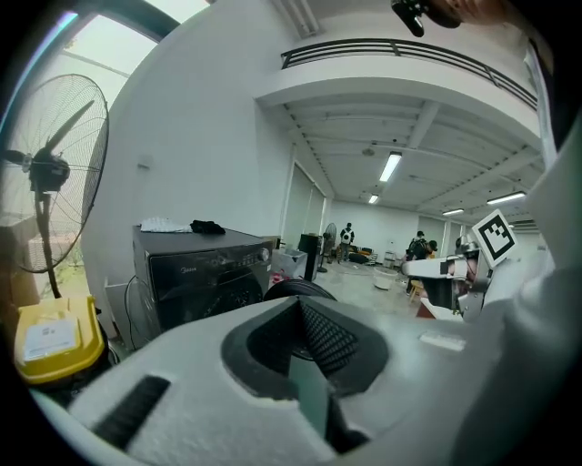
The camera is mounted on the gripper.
> Depth reading at the machine seen at (205, 272) (millimetres)?
391 millimetres
> In the actual world, the machine seen at (205, 272) is how far from point (313, 176) (millimetres)?
3749 millimetres
> Please report the distance between the lens and point (263, 116). Measure in millimetres.
1456 millimetres
> Where along the depth axis is point (313, 176), counting from the camera (millimetres)?
3647 millimetres
> For this image, is the camera closer to point (195, 295) or not, when compared with point (414, 228)?
Yes
